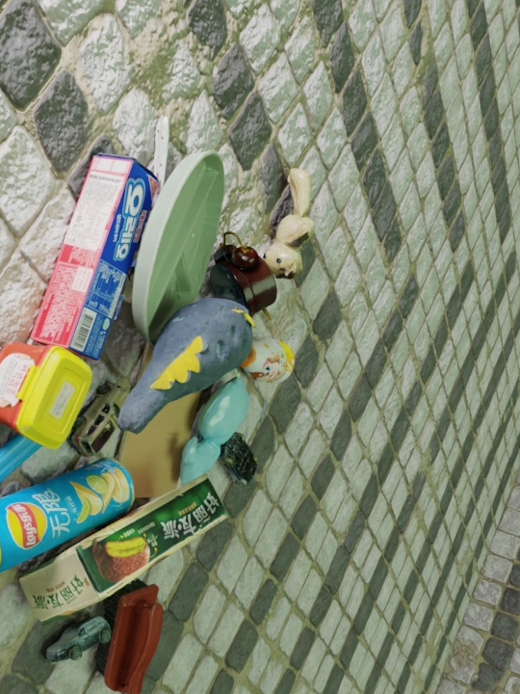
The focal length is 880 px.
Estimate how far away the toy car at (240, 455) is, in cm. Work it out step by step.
Edges: (226, 442), (252, 479)
Real size ≈ 6.6 cm
Size in pixels = sqrt((252 - 226)^2 + (479 - 442)^2) = 45 px
Distance = focal length * real size / size in pixels = 880 * 6.6 / 45 = 129.1 cm
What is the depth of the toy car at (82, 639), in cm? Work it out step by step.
Edges: (45, 657), (109, 623)
Real size ≈ 8.5 cm
Size in pixels = sqrt((109 - 45)^2 + (657 - 623)^2) = 72 px
Distance = focal length * real size / size in pixels = 880 * 8.5 / 72 = 103.9 cm
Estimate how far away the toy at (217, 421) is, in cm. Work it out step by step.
Edges: (246, 384), (178, 482)
Real size ≈ 16.1 cm
Size in pixels = sqrt((246 - 178)^2 + (482 - 384)^2) = 119 px
Distance = focal length * real size / size in pixels = 880 * 16.1 / 119 = 119.1 cm
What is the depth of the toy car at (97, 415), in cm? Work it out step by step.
Edges: (123, 387), (77, 453)
Real size ≈ 9.0 cm
Size in pixels = sqrt((123 - 77)^2 + (453 - 387)^2) = 80 px
Distance = focal length * real size / size in pixels = 880 * 9.0 / 80 = 99.0 cm
